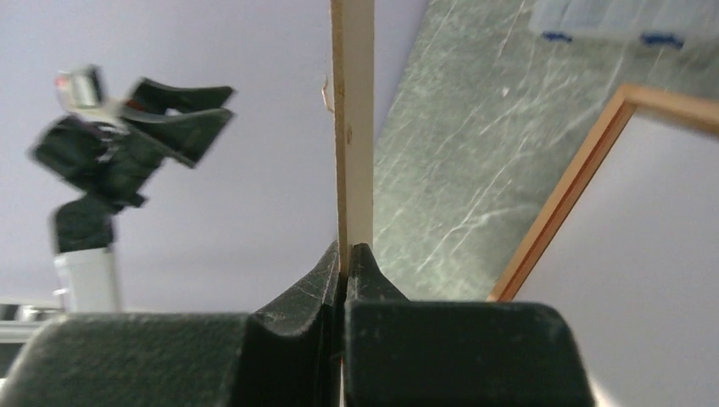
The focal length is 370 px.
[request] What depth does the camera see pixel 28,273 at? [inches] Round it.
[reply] 30 inches
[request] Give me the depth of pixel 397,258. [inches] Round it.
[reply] 27 inches
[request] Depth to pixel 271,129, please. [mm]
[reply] 770 millimetres
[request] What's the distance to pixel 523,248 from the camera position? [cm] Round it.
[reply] 43 centimetres
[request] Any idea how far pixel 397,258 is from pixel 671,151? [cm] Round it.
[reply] 45 centimetres
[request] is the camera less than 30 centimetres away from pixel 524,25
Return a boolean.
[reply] false
